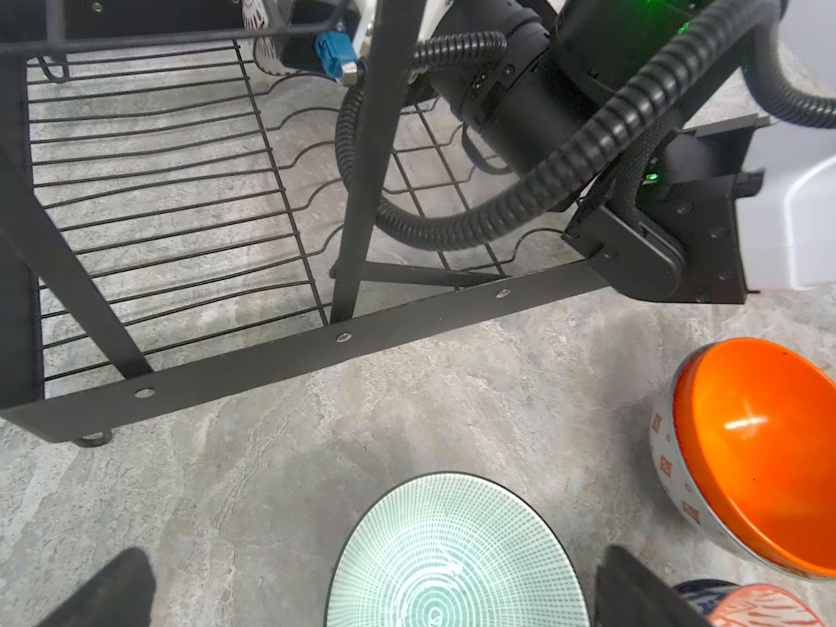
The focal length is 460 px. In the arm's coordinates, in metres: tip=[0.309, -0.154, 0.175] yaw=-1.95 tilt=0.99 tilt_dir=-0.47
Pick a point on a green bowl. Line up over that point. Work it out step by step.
Green bowl: pixel (455, 602)
Spot straight below the gripper: (334, 582)
Gap right in the picture ≈ 0.063 m
Gap up in the picture ≈ -0.008 m
Picture right, in the arm's axes = (cos(yaw), sin(yaw)) = (cos(-1.95), sin(-1.95)) = (-0.370, -0.929)
Picture up, in the arm's axes = (-sin(yaw), cos(yaw)) = (0.929, -0.370)
Move = gap right * picture right + gap up * picture up = 0.063 * (-0.370, -0.929) + (-0.008) * (0.929, -0.370) = (-0.031, -0.056) m
Goal = tip + move = (0.309, -0.154) + (-0.031, -0.056) = (0.278, -0.210) m
Length of the move = sqrt((-0.031)^2 + (-0.056)^2) = 0.064 m
Lined up already (within 0.02 m)? 0.064 >= 0.02, so no
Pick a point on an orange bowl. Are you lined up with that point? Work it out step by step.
Orange bowl: pixel (781, 453)
Spot straight below the gripper: (334, 582)
Gap right in the picture ≈ 0.264 m
Gap up in the picture ≈ 0.062 m
Picture right, in the arm's axes = (cos(yaw), sin(yaw)) = (cos(-1.95), sin(-1.95)) = (-0.370, -0.929)
Picture up, in the arm's axes = (-sin(yaw), cos(yaw)) = (0.929, -0.370)
Move = gap right * picture right + gap up * picture up = 0.264 * (-0.370, -0.929) + 0.062 * (0.929, -0.370) = (-0.040, -0.268) m
Goal = tip + move = (0.309, -0.154) + (-0.040, -0.268) = (0.269, -0.422) m
Length of the move = sqrt((-0.040)^2 + (-0.268)^2) = 0.271 m
Lined up (within 0.02 m)? 0.271 >= 0.02, so no
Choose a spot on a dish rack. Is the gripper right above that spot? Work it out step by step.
Dish rack: pixel (188, 271)
Spot straight below the gripper: (334, 582)
Gap right in the picture ≈ -0.099 m
Gap up in the picture ≈ 0.166 m
Picture right, in the arm's axes = (cos(yaw), sin(yaw)) = (cos(-1.95), sin(-1.95)) = (-0.370, -0.929)
Picture up, in the arm's axes = (-sin(yaw), cos(yaw)) = (0.929, -0.370)
Move = gap right * picture right + gap up * picture up = -0.099 * (-0.370, -0.929) + 0.166 * (0.929, -0.370) = (0.191, 0.031) m
Goal = tip + move = (0.309, -0.154) + (0.191, 0.031) = (0.500, -0.123) m
Length of the move = sqrt(0.191^2 + 0.031^2) = 0.193 m
Lined up (within 0.02 m)? 0.193 >= 0.02, so no
